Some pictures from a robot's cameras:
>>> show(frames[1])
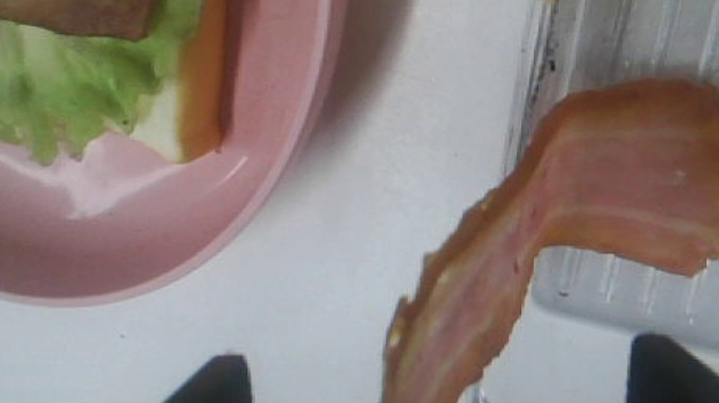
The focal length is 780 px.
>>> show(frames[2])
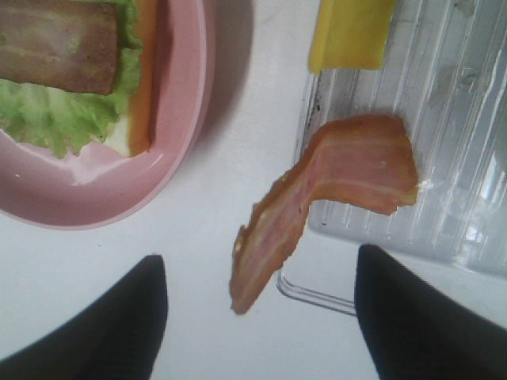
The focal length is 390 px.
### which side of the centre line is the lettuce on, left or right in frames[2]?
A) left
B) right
A

